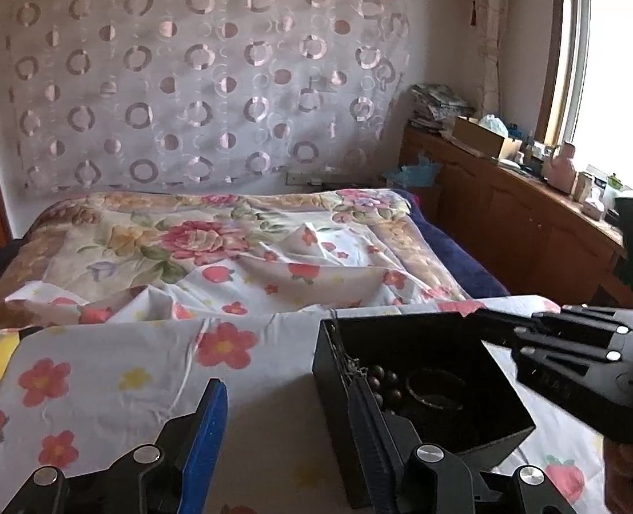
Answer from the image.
Prompt: Which would the camera see as farther away: the surface at (x=156, y=94) or the surface at (x=129, y=225)?
Response: surface at (x=156, y=94)

Prompt: I need to know which is nearer the camera, the surface at (x=160, y=26) or the surface at (x=432, y=160).
Response: surface at (x=160, y=26)

Prompt: Need to know the nearer one: the surface at (x=335, y=179) or the surface at (x=245, y=14).
Response: surface at (x=245, y=14)

Prompt: please estimate depth for the surface at (x=29, y=138)
Answer in feet.
Response: 4.4

